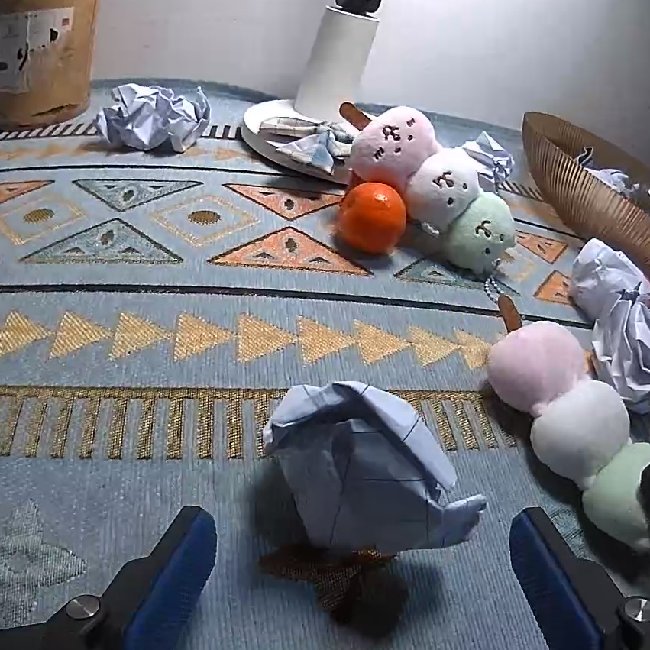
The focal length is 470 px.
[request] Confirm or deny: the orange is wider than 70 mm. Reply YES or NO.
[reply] NO
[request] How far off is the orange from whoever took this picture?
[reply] Roughly 235 mm
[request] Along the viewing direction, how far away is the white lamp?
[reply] Roughly 284 mm
